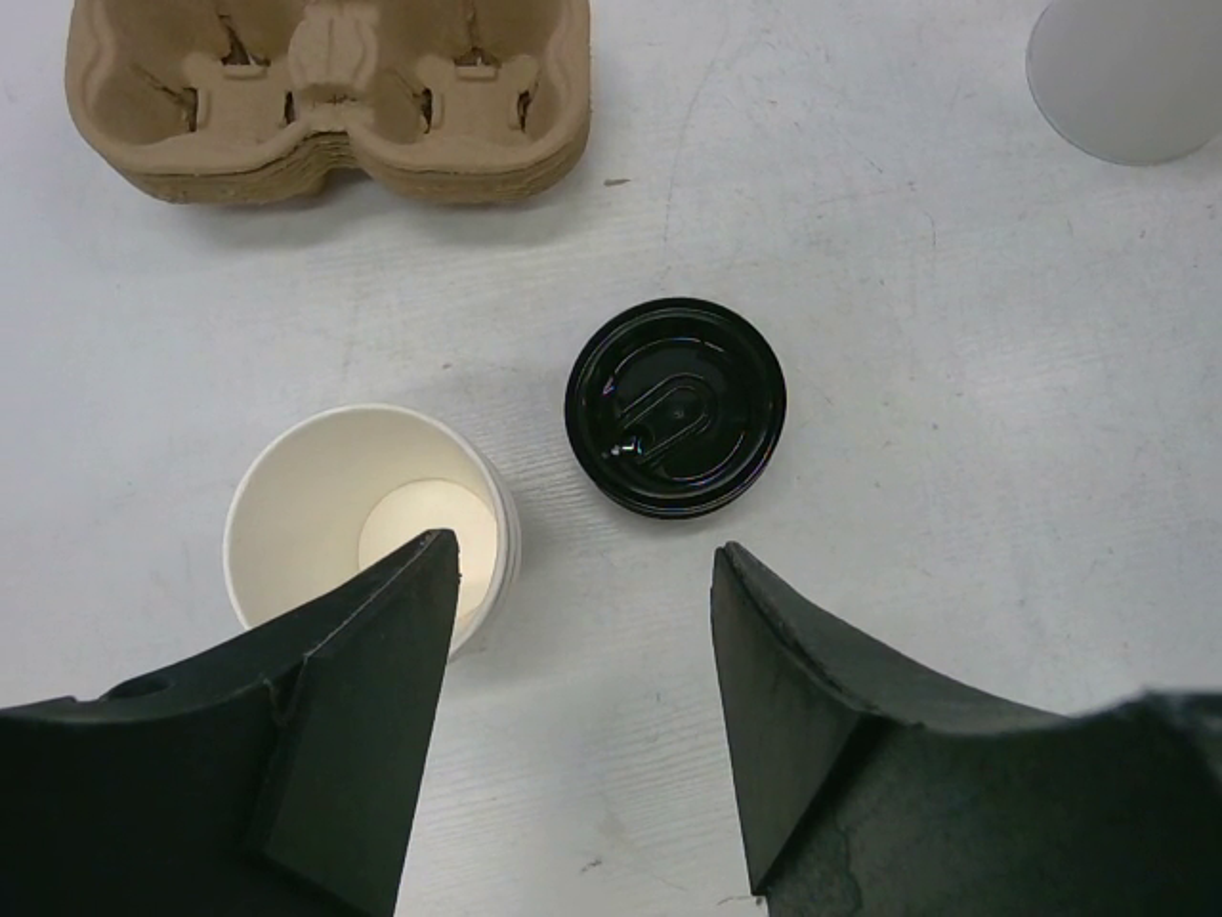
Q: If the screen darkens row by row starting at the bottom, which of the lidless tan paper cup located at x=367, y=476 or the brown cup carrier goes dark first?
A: The lidless tan paper cup
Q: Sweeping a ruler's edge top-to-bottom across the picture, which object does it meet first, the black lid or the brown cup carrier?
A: The brown cup carrier
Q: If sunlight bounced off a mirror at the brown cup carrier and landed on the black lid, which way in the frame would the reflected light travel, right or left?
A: Right
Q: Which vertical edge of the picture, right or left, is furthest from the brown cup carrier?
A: Right
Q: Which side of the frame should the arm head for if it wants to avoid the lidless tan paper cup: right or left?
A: Right
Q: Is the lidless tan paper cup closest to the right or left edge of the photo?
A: Left
